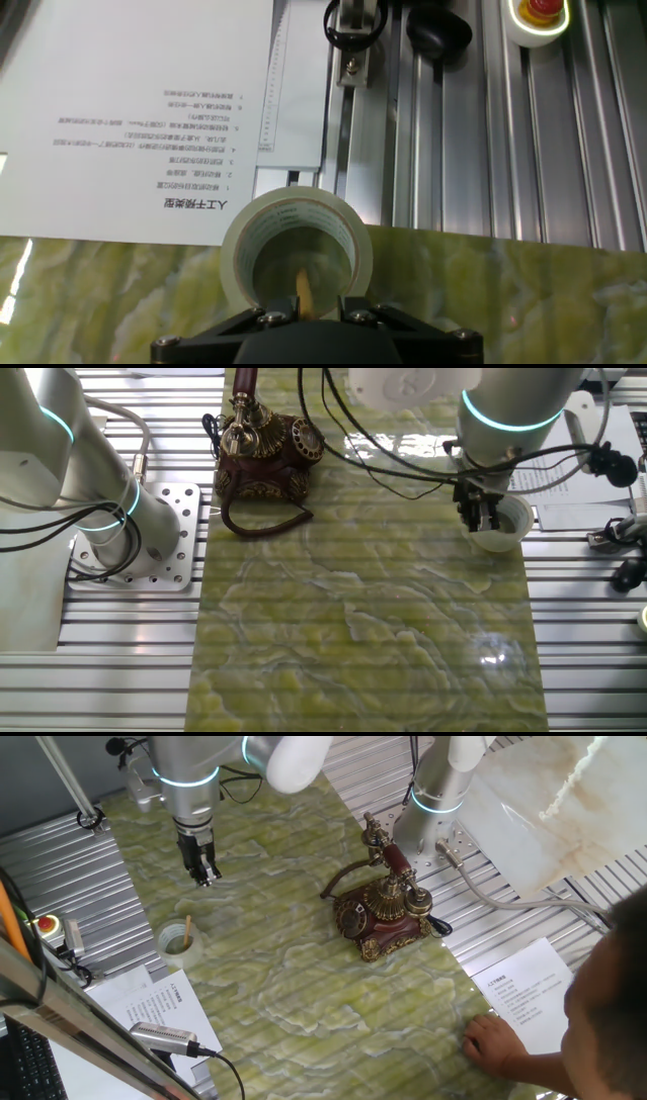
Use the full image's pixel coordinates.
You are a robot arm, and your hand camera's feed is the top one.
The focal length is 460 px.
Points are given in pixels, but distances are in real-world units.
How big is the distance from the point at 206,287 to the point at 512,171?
262 mm

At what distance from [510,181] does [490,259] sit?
2.72 inches

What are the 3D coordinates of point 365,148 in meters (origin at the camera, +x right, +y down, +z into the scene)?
(0.033, -0.025, 0.389)

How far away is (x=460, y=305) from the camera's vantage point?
336 millimetres

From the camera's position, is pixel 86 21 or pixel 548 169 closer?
pixel 548 169

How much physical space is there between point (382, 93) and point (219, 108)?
0.15 m

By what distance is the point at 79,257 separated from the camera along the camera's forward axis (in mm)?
353

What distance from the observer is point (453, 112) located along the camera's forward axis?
15.80 inches

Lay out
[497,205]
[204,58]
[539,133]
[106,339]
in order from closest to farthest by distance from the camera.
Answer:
[106,339]
[497,205]
[539,133]
[204,58]

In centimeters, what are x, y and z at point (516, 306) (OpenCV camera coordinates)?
(13.8, 9.4, 33.5)

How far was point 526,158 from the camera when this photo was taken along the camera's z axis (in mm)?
383

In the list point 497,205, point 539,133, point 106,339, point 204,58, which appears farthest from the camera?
point 204,58

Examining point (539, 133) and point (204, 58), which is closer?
point (539, 133)

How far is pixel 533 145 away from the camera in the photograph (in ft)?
1.27

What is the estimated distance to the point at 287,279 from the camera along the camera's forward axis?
13.53 inches

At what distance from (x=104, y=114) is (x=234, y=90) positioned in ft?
0.38

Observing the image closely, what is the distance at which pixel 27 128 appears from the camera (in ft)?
1.31

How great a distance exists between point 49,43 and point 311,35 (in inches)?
9.76

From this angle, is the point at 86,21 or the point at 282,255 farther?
the point at 86,21

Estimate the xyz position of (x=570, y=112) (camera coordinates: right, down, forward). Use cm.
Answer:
(21.3, -5.8, 40.0)

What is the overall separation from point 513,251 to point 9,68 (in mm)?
471

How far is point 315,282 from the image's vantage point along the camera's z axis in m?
0.34

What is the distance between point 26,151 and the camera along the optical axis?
38.9cm
